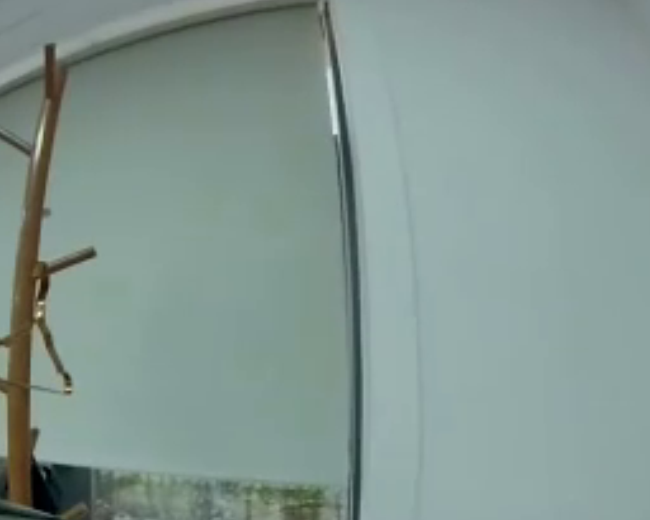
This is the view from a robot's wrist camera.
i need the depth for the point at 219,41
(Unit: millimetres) 1439 millimetres
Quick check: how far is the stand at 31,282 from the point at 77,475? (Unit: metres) 0.897 metres
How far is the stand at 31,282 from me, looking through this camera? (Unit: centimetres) 45.7 centimetres
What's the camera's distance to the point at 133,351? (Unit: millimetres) 995 millimetres
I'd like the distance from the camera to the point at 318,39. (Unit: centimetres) 140.4 centimetres
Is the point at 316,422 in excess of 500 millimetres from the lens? yes
